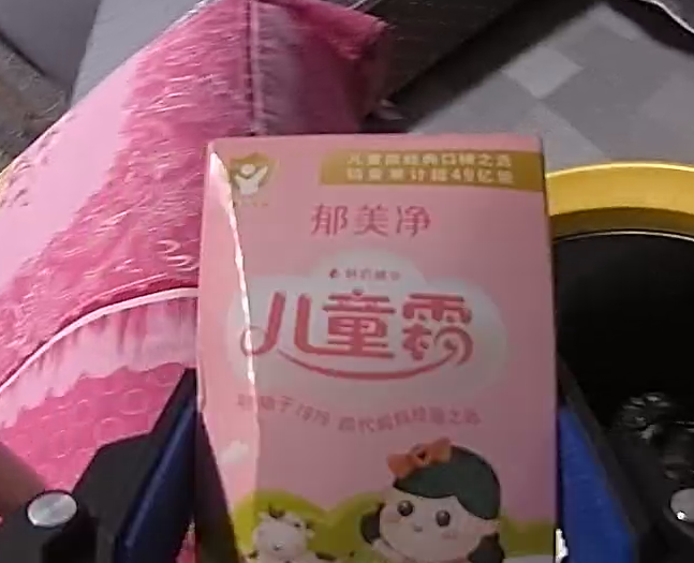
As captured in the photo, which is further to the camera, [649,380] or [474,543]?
[649,380]

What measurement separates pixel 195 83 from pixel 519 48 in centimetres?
88.9

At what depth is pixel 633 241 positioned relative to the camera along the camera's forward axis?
9.48 inches

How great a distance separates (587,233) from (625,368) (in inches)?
3.25

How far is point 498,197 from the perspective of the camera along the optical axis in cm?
11.6

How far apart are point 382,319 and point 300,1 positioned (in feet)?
2.007

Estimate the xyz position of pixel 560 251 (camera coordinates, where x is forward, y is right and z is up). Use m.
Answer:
(0.262, 0.088, 0.011)

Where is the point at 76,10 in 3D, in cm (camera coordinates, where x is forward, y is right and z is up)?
(183.9, -87.0, 84.0)

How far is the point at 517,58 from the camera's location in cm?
119.2

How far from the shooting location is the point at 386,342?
0.343 ft

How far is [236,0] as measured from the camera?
0.625 metres

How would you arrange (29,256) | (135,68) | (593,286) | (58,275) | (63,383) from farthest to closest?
(135,68) > (29,256) > (58,275) > (63,383) > (593,286)

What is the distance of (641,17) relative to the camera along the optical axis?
3.427ft

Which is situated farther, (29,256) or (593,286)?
(29,256)

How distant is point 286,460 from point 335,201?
0.045 m

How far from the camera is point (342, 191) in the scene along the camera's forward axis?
0.377 feet

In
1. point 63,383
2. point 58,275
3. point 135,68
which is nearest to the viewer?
point 63,383

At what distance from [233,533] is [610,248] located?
7.90 inches

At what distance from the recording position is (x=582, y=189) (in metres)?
0.246

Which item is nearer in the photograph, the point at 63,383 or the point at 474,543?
the point at 474,543

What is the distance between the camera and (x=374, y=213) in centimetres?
11.3

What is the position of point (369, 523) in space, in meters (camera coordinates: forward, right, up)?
(0.097, 0.003, -0.038)

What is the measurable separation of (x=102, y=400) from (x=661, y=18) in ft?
3.648
